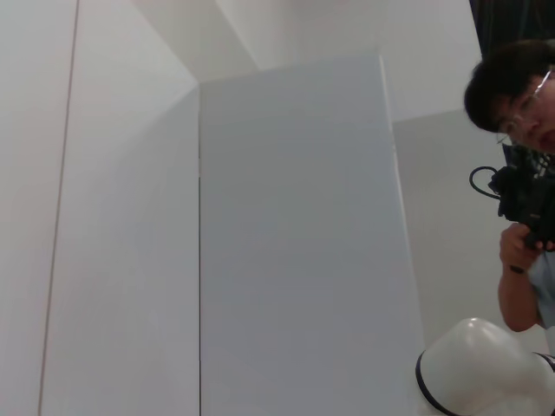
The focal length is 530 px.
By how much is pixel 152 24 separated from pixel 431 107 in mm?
1415

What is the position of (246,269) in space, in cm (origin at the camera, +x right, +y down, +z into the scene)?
(-4.6, 10.9, 97.3)

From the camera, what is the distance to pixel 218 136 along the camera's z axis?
3.568 ft

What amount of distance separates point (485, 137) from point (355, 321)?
1.382 meters

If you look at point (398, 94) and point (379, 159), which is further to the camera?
point (398, 94)

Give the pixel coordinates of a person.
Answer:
[519,290]

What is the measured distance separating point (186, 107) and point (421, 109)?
1.318m

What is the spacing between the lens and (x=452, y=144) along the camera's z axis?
6.707ft

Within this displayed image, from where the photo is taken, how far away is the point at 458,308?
6.074 feet

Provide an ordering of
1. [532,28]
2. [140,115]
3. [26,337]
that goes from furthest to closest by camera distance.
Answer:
[532,28], [140,115], [26,337]

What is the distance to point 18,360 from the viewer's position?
1.785 ft

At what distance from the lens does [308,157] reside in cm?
102.4

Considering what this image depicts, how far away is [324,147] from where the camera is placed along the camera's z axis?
102.2cm

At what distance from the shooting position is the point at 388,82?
2.188 m

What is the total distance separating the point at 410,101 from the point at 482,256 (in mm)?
679

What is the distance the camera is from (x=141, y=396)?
2.457ft

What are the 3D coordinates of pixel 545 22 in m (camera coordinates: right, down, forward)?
(2.053, -1.419, 3.990)

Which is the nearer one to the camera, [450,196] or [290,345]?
[290,345]
